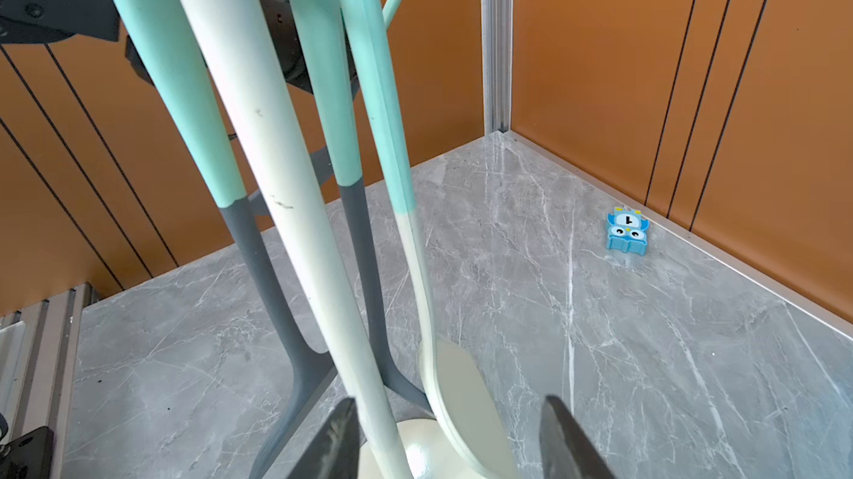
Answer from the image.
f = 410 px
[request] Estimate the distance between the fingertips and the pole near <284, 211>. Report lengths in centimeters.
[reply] 8.5 centimeters.
